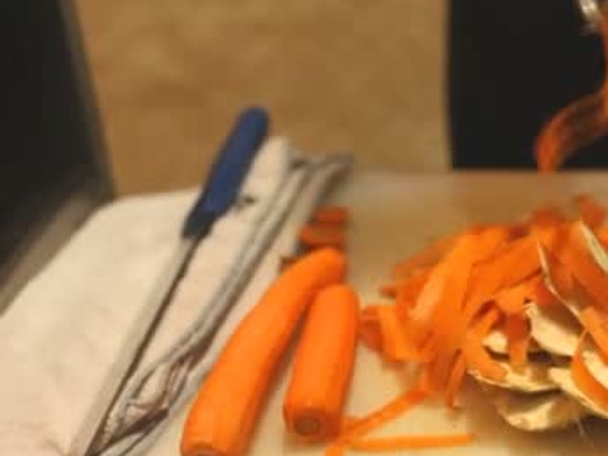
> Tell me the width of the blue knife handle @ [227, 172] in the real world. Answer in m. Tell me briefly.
Somewhere near 0.024 metres.
